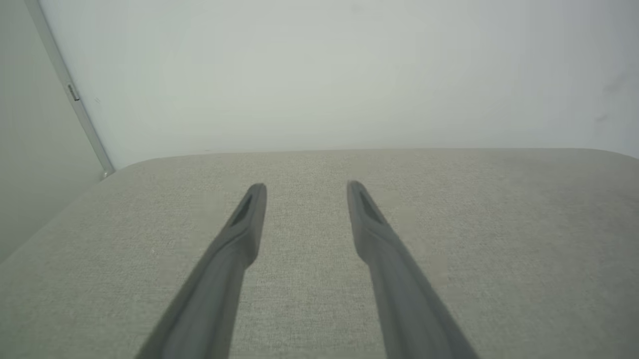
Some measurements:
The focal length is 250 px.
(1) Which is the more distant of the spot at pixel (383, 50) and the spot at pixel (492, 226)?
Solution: the spot at pixel (383, 50)
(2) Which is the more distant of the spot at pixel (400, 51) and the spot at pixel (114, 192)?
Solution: the spot at pixel (400, 51)
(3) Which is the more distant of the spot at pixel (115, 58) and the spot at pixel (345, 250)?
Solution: the spot at pixel (115, 58)
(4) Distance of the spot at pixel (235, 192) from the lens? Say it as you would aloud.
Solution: three hundred forty-six millimetres
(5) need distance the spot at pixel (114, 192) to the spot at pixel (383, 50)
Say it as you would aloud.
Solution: five hundred eighty-three millimetres
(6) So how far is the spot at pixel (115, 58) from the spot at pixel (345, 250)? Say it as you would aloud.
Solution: six hundred fifty-eight millimetres
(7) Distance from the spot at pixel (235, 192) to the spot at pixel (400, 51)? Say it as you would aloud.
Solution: four hundred seventy-six millimetres
